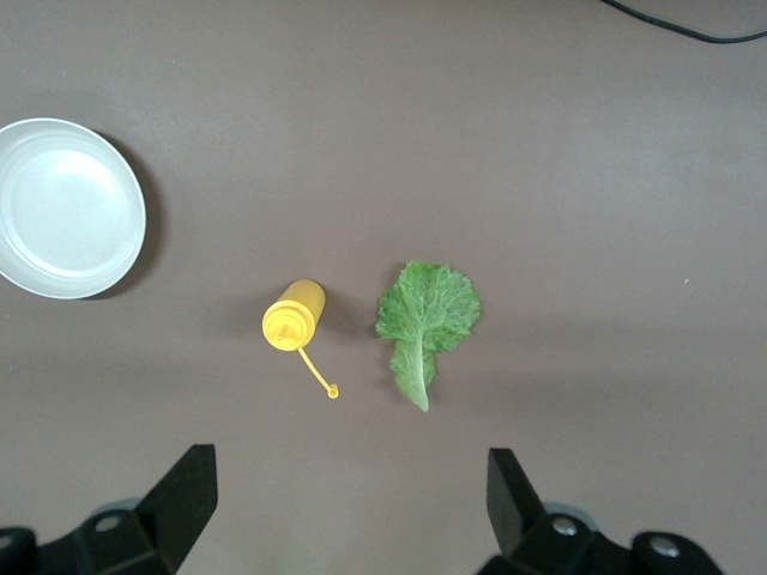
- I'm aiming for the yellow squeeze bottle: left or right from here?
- For the yellow squeeze bottle, it's left.
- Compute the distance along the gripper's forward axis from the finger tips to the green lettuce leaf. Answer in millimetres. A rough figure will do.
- 381 mm forward.
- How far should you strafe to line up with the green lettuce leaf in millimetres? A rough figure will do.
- Maybe 65 mm right.
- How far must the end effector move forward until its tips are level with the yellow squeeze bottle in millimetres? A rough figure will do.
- Roughly 249 mm ahead of the tips.
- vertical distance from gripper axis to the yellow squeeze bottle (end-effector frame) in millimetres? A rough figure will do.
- Looks like 6 mm up.
